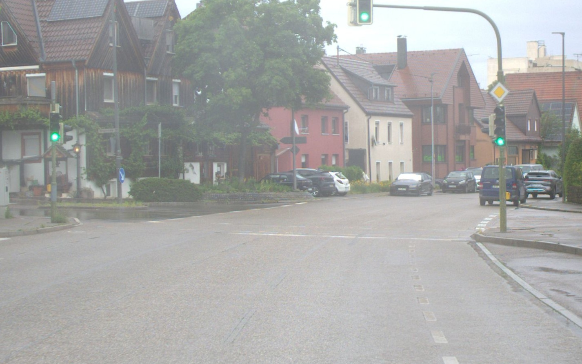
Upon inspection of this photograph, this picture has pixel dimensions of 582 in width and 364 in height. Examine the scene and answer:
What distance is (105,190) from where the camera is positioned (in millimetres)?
64173

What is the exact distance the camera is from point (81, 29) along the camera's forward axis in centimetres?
6523

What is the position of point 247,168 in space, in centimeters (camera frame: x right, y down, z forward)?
(-239, -74, 7726)

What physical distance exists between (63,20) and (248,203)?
12673 mm

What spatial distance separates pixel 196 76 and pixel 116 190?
647cm

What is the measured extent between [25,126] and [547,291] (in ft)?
151

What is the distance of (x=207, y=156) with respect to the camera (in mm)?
72665

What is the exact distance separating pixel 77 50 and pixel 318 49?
1133cm

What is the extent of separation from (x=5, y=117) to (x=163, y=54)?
9.09 metres

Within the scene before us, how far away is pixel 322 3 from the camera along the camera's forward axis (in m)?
67.5

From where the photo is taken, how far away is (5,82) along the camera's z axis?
6641cm

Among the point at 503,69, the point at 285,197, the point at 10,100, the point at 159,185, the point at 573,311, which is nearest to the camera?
the point at 573,311

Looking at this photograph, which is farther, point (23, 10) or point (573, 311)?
point (23, 10)

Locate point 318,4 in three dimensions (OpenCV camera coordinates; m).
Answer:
(1.31, -8.49, 67.34)

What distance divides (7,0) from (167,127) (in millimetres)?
9762

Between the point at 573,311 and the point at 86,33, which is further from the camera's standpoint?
the point at 86,33

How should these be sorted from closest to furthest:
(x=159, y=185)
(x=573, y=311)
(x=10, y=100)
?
(x=573, y=311) < (x=159, y=185) < (x=10, y=100)

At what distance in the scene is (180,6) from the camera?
230ft

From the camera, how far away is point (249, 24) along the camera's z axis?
64685mm

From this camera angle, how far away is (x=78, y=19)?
2586 inches

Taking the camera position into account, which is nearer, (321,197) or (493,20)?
(493,20)

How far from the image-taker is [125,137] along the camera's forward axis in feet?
213

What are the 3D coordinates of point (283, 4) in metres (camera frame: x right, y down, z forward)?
(-0.38, -8.39, 66.47)
